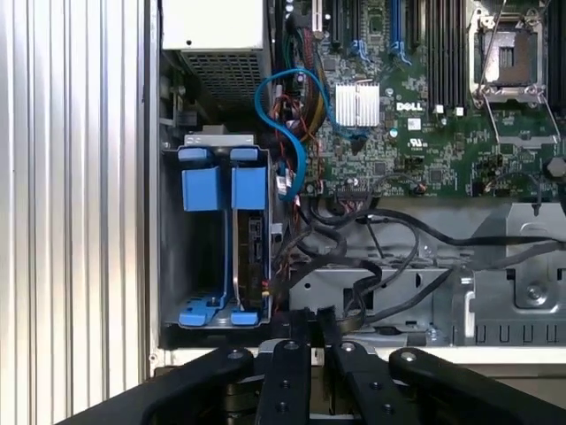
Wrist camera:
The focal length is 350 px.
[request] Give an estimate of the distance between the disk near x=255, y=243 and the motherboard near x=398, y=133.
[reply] About 21.4 centimetres
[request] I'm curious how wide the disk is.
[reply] About 1.7 centimetres
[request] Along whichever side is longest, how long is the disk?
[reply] About 6.3 centimetres
